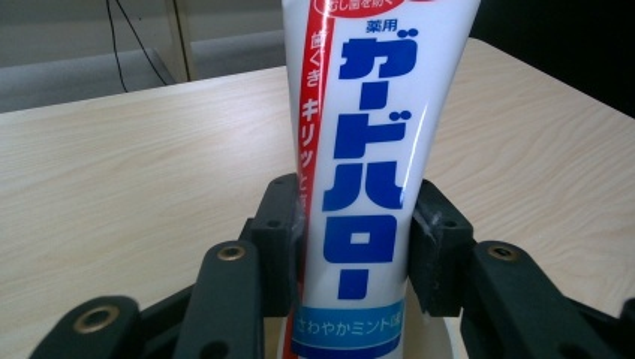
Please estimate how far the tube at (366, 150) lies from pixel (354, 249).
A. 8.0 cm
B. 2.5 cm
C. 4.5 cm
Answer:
B.
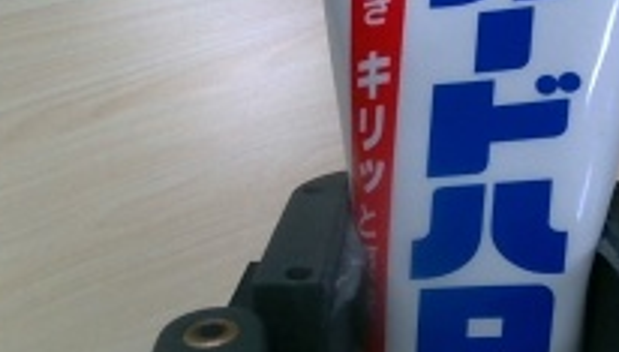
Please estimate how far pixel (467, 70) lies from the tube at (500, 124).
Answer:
0.8 cm
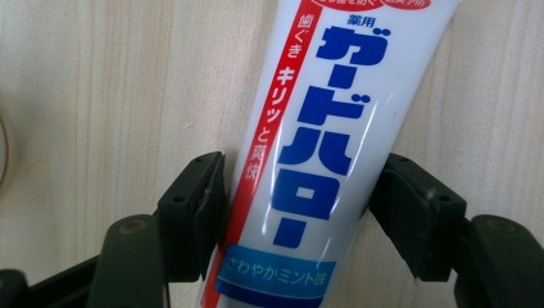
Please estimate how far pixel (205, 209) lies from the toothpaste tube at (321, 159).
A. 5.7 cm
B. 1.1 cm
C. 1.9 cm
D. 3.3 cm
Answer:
D.
